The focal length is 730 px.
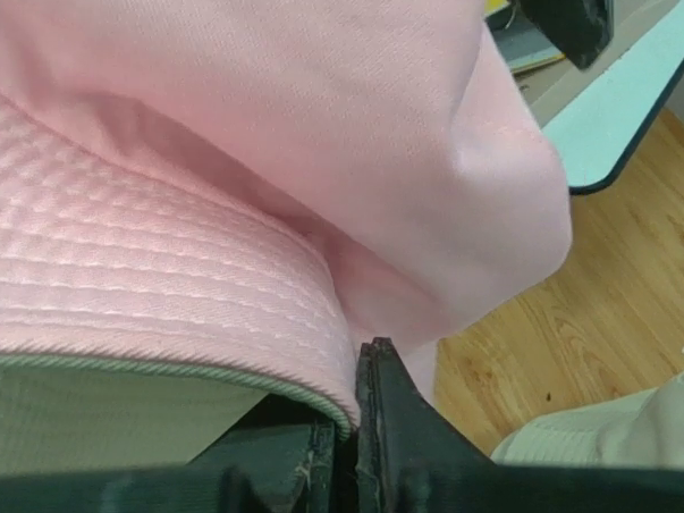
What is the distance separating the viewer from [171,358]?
3.94 inches

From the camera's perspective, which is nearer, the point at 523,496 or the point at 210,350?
the point at 523,496

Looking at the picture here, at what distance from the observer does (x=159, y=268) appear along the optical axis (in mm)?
109

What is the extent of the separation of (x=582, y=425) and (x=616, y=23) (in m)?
0.391

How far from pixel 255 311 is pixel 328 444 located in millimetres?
28

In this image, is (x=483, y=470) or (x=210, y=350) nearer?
(x=483, y=470)

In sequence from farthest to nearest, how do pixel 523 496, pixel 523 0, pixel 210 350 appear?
1. pixel 523 0
2. pixel 210 350
3. pixel 523 496

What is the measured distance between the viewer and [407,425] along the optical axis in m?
0.095

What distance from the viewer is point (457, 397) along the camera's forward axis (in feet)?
1.883

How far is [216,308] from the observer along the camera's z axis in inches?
4.25

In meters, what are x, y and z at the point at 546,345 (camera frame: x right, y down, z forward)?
(0.174, 0.076, 0.620)

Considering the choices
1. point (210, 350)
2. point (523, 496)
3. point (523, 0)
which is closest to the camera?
point (523, 496)

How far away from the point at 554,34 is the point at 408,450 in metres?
0.163

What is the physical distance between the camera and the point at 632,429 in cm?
37.7

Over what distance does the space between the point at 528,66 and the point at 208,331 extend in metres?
0.579

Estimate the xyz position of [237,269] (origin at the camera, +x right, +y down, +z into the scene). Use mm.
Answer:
(-16, 2, 116)

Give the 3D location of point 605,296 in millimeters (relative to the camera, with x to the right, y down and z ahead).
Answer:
(242, 37, 668)

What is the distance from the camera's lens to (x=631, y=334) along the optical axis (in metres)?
0.645

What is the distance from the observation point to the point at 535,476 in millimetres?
34

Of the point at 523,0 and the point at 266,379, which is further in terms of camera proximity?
the point at 523,0

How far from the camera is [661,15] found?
66.5cm

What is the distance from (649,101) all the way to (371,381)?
541 millimetres

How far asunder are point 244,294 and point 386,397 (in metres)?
0.027
